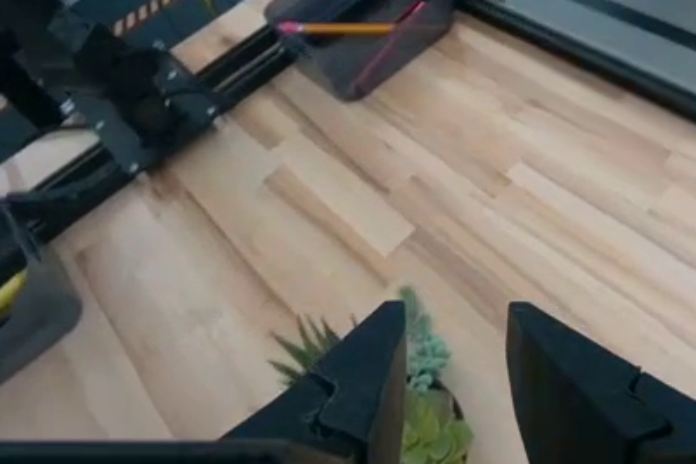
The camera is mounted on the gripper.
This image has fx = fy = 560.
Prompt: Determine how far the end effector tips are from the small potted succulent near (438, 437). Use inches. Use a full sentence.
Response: The distance from the fingertips to the small potted succulent near (438, 437) is 10.1 inches.

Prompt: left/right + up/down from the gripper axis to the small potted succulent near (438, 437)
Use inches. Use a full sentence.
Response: To line the gripper up with the small potted succulent near (438, 437) in its own frame, it should move 0.3 inches to the right and 7.2 inches down.

